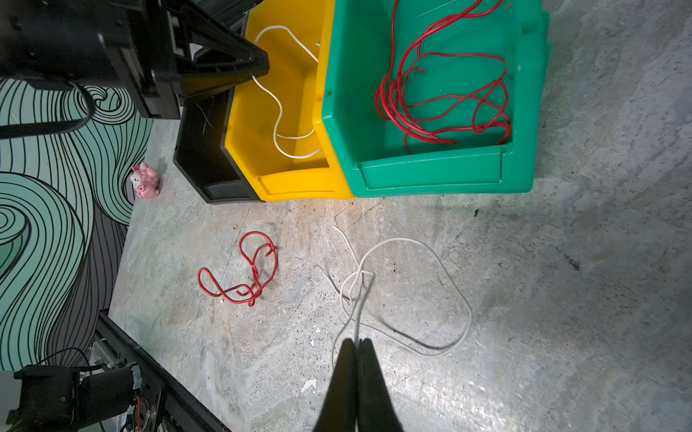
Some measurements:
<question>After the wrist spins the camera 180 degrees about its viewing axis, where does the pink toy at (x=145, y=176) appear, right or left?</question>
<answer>right</answer>
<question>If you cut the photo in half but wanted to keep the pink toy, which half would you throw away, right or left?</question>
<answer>right</answer>
